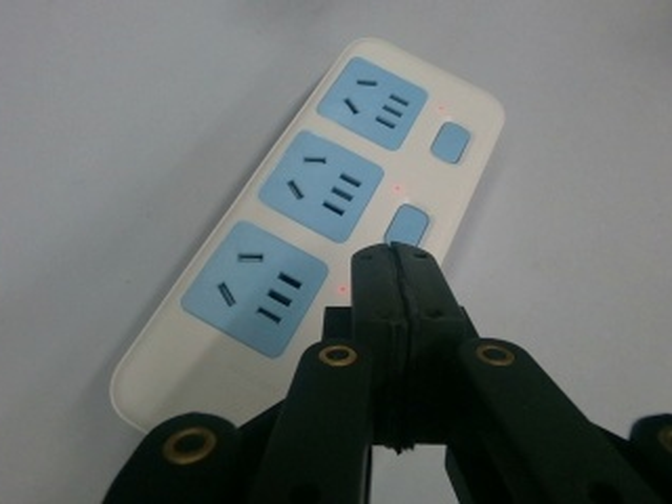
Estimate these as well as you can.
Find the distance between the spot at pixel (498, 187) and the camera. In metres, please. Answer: 0.199 m.
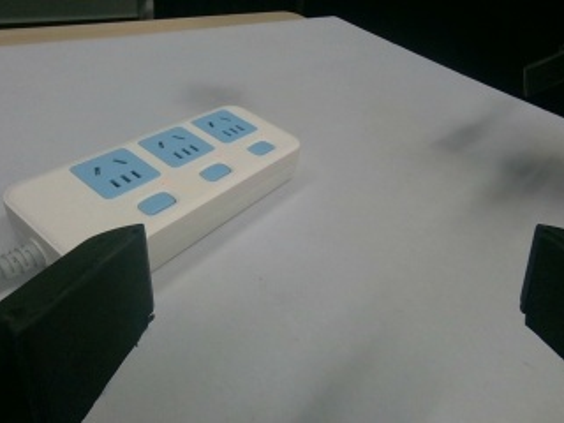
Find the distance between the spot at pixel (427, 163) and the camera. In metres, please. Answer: 0.336 m.
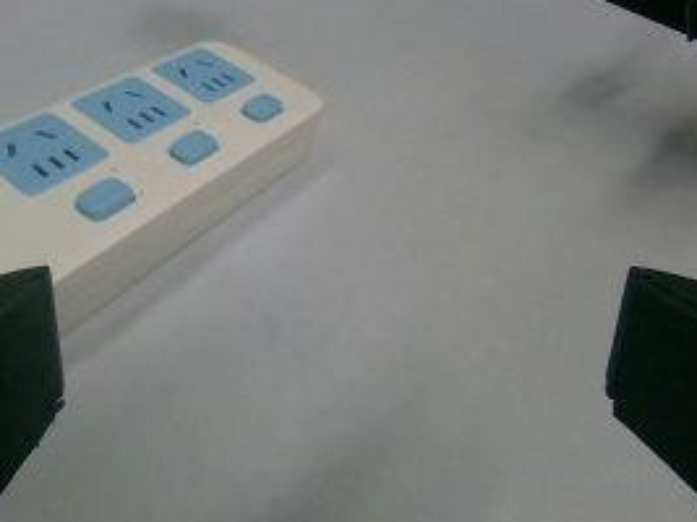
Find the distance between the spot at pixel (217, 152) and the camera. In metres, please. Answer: 0.206 m.
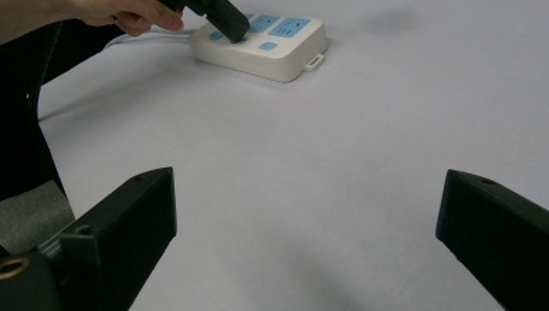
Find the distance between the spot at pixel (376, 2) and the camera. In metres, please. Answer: 0.332 m.
